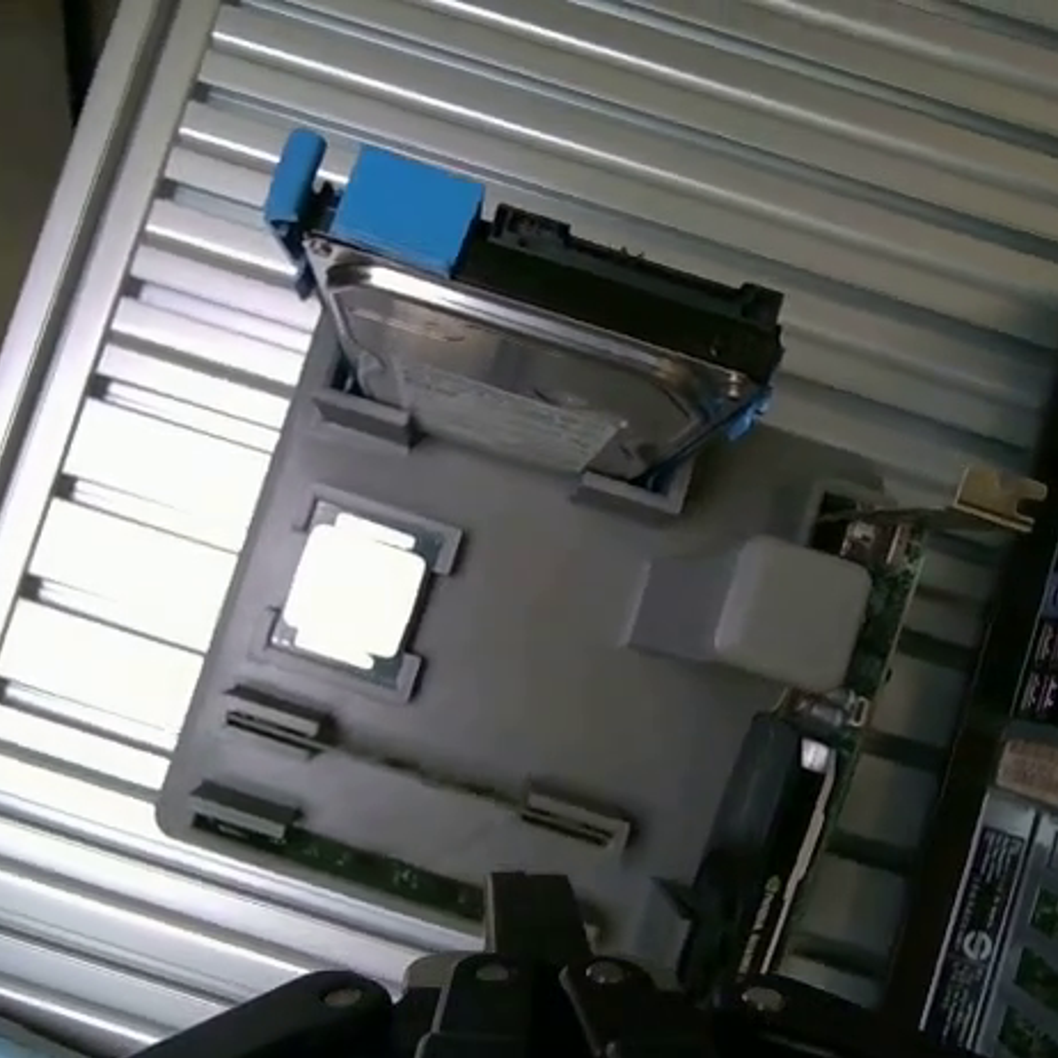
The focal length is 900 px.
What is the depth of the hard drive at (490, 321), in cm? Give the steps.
Actual size ≈ 11.1 cm
Edge pixels: (286, 247), (755, 418)
Size in pixels = √((755 − 286)² + (418 − 247)²) = 499 px
Distance = focal length × actual size ÷ size in pixels = 900 × 11.1 ÷ 499 = 20.0 cm
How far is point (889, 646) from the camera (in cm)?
24.9
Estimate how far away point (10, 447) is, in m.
0.339
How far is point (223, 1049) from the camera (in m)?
0.090
